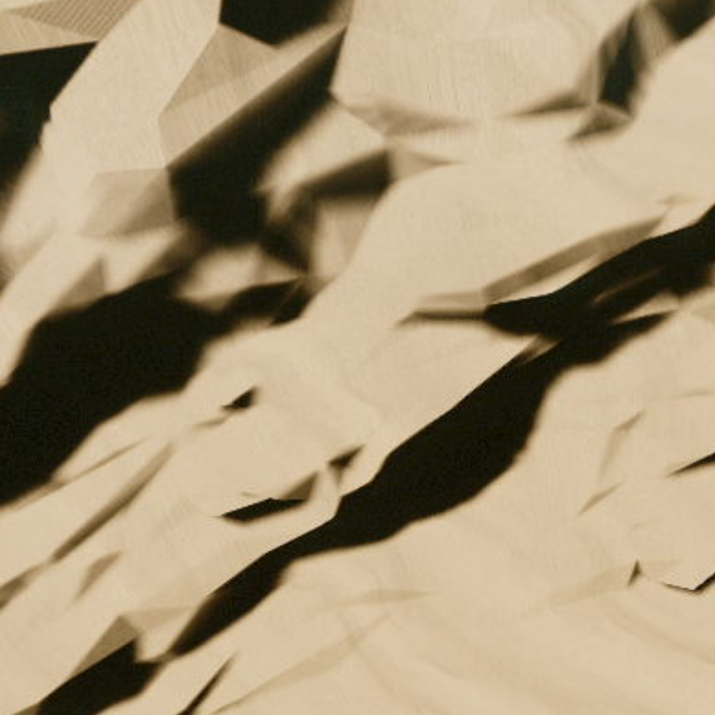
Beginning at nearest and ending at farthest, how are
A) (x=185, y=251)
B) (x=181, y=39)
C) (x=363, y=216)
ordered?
(x=181, y=39) → (x=185, y=251) → (x=363, y=216)

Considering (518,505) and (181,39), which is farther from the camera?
(518,505)

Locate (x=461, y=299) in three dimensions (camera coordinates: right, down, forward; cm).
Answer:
(110, -57, 645)

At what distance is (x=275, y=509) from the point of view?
7.60 m

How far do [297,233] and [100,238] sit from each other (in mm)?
1989

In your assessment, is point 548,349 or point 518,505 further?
point 518,505

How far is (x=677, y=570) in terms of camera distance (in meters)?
8.58

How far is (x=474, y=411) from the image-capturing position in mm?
7951

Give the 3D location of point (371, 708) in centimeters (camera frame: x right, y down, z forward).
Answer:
(22, 557, 866)

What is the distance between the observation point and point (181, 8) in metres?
5.29

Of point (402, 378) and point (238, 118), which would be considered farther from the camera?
point (402, 378)

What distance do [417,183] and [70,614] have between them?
6896 millimetres

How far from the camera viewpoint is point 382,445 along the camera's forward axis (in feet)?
22.7

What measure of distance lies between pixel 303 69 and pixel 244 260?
6.12 ft

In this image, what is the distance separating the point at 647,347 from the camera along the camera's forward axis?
25.9 feet

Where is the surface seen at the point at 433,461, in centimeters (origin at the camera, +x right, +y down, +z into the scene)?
(107, 150, 820)

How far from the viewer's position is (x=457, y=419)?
25.8 ft

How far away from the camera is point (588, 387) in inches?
311

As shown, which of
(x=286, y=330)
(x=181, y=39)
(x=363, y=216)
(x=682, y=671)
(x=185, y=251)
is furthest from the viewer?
(x=682, y=671)

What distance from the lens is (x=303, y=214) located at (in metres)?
6.43

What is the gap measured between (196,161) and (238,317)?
6.50 feet

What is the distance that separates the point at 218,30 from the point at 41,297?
2.97 metres

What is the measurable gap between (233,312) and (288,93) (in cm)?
241
